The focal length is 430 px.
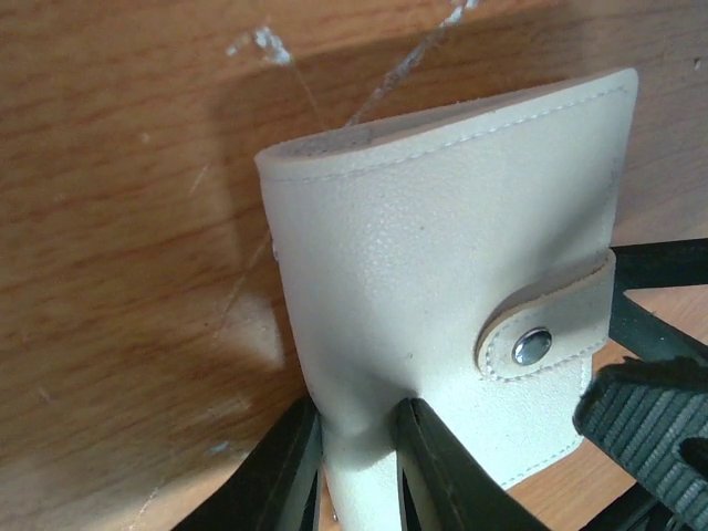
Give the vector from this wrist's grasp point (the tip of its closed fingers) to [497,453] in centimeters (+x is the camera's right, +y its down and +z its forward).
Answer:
(3.6, 1.2, 1.3)

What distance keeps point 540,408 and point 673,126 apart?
89 mm

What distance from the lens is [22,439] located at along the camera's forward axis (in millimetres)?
67

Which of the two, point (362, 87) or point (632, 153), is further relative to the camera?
point (632, 153)

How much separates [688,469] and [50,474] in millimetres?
108

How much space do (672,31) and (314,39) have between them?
0.318 ft

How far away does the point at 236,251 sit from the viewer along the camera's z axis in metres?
0.073

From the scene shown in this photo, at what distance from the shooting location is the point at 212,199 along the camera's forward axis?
0.222 feet

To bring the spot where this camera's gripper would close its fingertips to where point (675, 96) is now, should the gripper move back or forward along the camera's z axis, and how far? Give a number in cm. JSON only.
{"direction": "forward", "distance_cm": 2.2}

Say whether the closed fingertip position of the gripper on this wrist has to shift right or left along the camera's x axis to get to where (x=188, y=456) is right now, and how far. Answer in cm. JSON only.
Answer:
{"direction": "left", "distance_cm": 3.3}

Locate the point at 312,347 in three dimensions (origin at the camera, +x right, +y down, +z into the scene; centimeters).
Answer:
(-0.7, 1.5, 7.8)

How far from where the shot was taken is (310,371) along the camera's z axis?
82 millimetres

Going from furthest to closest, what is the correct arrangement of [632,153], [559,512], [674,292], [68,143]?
[559,512] → [674,292] → [632,153] → [68,143]

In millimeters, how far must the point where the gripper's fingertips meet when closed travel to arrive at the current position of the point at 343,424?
12

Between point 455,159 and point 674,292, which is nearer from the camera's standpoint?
point 455,159

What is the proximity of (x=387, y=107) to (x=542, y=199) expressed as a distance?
0.034 meters

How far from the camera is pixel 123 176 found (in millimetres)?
60

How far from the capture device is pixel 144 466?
8.0cm

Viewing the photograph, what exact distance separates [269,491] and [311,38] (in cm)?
6.6

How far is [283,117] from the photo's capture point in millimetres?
68

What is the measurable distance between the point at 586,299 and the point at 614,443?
0.103 ft

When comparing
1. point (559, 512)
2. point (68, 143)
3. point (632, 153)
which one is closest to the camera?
point (68, 143)

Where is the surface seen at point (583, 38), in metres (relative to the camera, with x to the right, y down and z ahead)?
(0.050, -0.049, 0.093)

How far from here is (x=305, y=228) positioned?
0.067 metres

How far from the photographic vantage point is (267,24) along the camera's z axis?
6.2 centimetres

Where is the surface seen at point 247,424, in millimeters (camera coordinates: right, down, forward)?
(-21, 32, 88)
